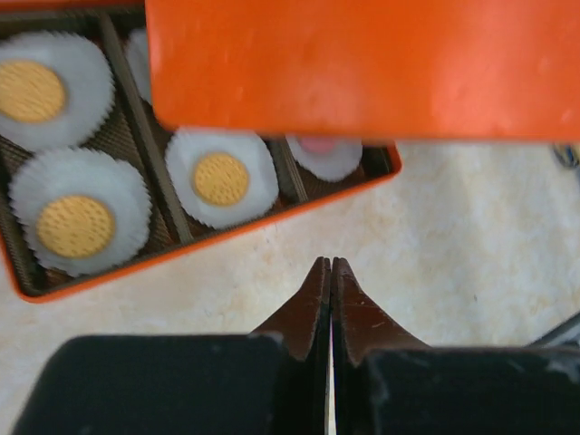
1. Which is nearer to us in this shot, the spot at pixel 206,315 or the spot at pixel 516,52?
spot at pixel 516,52
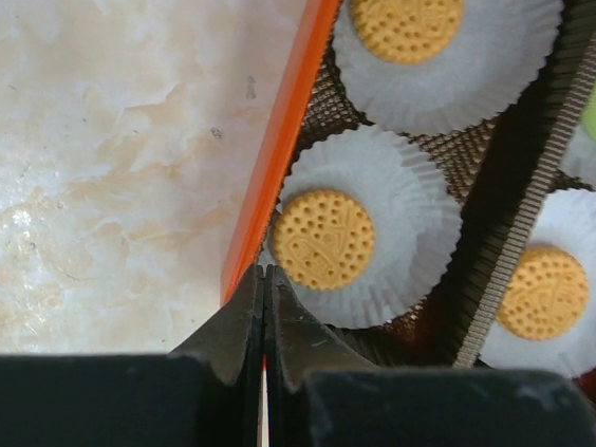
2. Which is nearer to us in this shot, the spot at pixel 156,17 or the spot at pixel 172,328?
spot at pixel 156,17
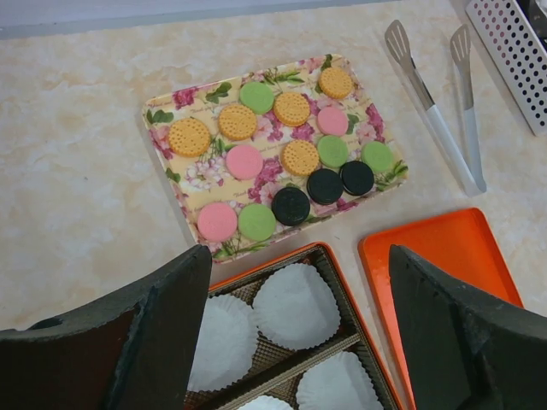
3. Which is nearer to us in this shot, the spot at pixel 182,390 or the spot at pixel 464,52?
spot at pixel 182,390
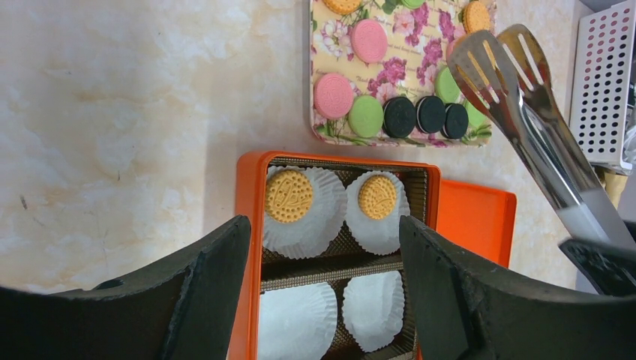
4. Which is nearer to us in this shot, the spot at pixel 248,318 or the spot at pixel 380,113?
spot at pixel 248,318
